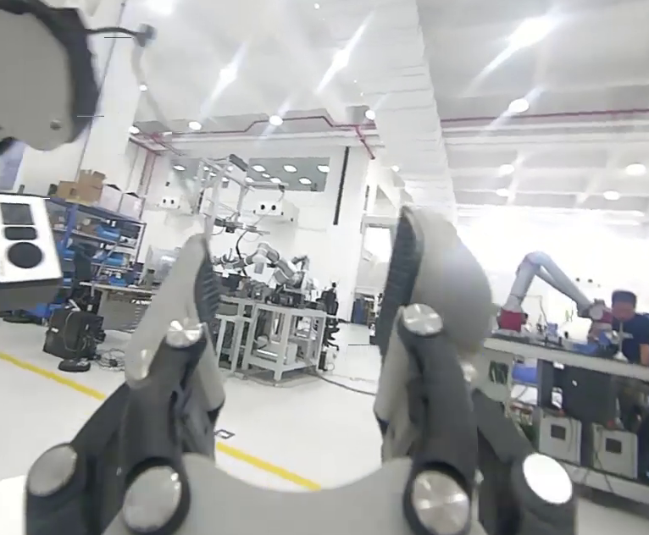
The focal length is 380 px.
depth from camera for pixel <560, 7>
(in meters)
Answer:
4.230 meters.
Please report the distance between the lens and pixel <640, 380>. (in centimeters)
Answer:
290.1 centimeters.
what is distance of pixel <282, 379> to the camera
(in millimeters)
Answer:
4211 millimeters.
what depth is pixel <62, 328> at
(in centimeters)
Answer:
345.8 centimeters.
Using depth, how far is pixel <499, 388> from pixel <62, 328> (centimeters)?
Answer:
383.9 centimeters.
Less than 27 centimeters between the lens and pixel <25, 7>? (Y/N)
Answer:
Y.
